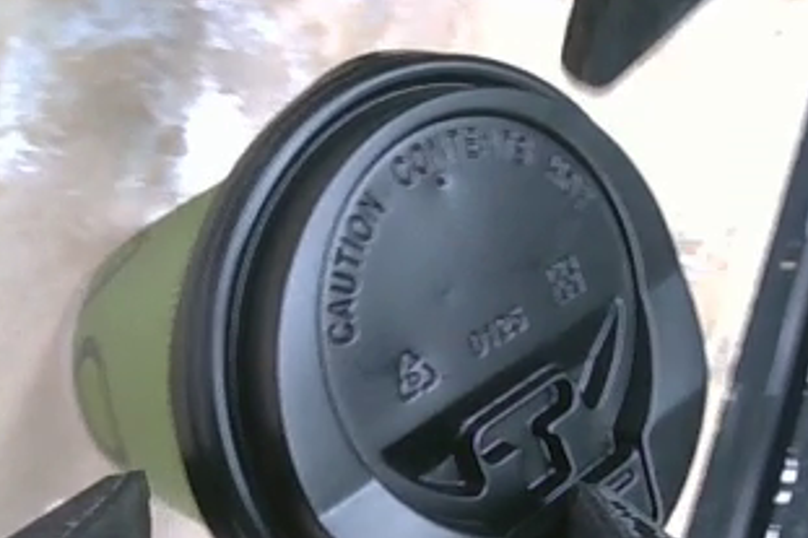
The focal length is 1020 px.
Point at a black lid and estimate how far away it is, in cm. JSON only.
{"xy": [461, 344], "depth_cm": 14.0}
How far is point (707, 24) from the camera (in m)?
0.360
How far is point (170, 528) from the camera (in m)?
0.241
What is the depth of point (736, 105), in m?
0.368
